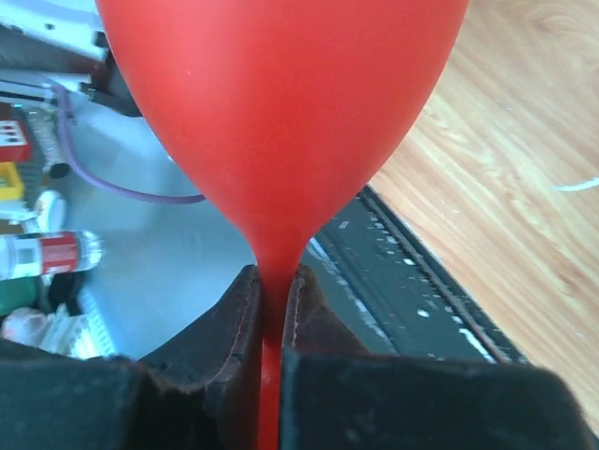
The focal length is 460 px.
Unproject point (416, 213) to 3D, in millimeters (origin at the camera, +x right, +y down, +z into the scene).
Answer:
(96, -9, 382)

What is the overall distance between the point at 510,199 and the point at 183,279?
0.396 metres

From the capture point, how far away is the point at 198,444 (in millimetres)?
56

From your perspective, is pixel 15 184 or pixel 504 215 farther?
pixel 15 184

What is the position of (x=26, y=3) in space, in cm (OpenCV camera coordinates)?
(-21.9, -17.7, 36.1)

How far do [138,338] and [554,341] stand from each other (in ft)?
1.739

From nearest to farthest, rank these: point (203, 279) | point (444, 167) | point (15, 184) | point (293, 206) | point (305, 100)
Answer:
point (305, 100) < point (293, 206) < point (444, 167) < point (203, 279) < point (15, 184)

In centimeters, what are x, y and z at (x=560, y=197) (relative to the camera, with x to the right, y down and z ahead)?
(17.8, -1.9, 31.5)

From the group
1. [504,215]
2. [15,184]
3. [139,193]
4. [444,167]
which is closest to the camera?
[504,215]

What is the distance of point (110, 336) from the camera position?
0.703 m

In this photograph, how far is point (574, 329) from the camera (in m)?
0.313

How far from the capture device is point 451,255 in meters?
0.365

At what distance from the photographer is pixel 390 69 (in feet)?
0.256

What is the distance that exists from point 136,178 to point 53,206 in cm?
22.7

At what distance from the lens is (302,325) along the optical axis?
0.310 ft

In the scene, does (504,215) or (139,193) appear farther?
(139,193)

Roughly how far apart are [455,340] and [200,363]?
1.081 feet

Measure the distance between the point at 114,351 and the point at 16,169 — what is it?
38.0 cm

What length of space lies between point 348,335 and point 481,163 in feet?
0.969

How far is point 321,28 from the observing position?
0.229 ft

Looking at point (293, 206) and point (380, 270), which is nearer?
point (293, 206)

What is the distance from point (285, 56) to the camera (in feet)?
0.236

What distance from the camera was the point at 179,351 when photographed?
81 millimetres
